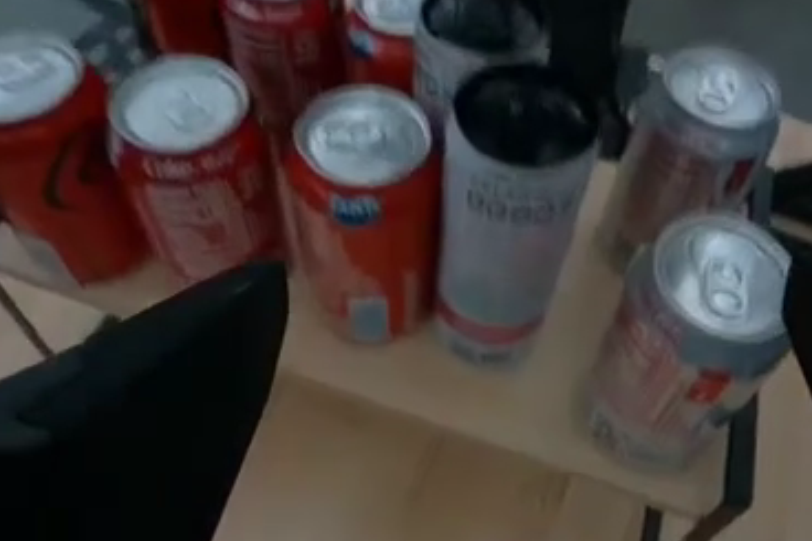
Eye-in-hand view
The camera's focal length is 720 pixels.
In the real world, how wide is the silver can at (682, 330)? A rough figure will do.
about 0.06 meters

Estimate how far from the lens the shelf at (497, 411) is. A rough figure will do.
about 0.35 meters

